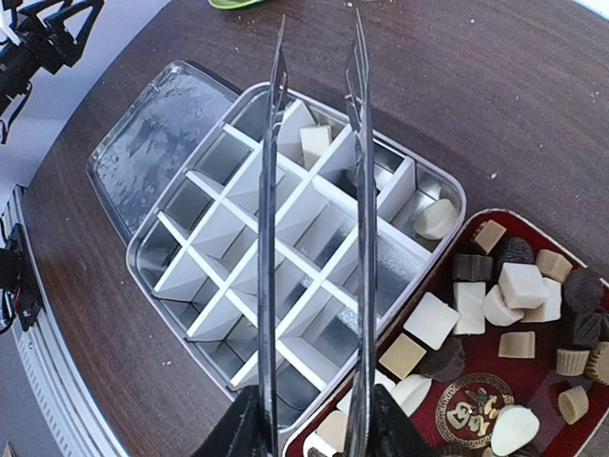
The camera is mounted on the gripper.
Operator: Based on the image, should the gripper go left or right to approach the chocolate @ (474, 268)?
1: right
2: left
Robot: 1: right
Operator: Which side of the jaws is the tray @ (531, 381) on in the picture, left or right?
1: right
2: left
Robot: 1: right
